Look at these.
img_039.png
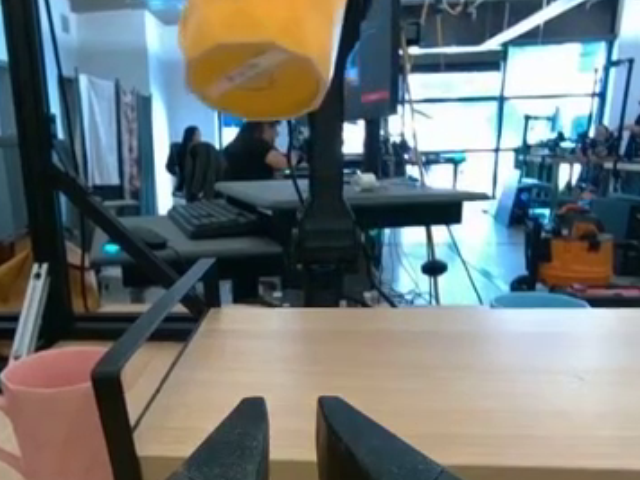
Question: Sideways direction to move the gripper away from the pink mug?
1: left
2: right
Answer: 2

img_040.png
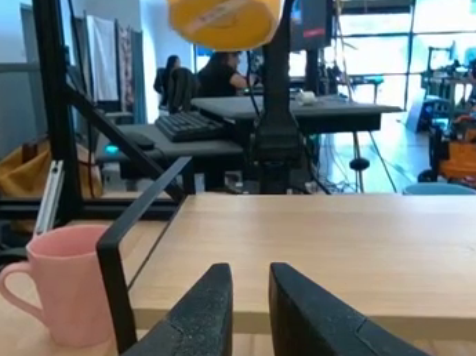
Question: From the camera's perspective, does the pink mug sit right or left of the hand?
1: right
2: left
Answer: 2

